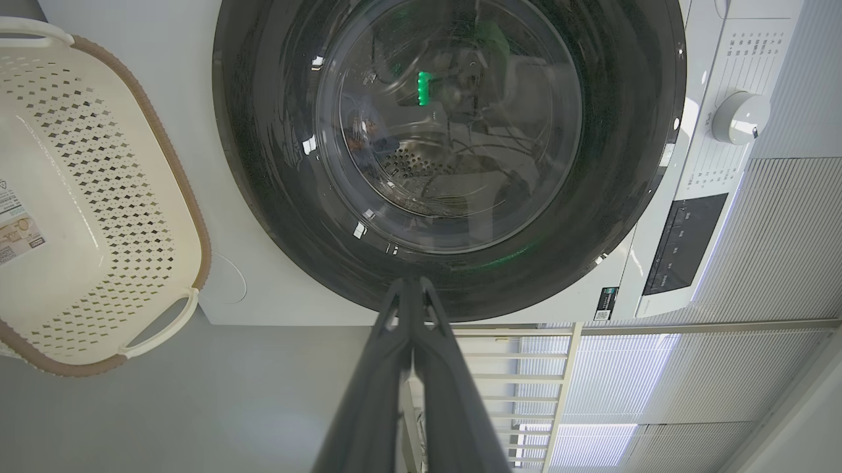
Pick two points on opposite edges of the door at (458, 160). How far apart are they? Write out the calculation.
Physical span ≈ 44.8 cm
Edge pixels: (227, 160), (658, 160)
Span in pixels = 658 − 227 = 431 px
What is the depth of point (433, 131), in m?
0.39
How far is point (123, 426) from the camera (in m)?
0.42
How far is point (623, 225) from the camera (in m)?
0.34
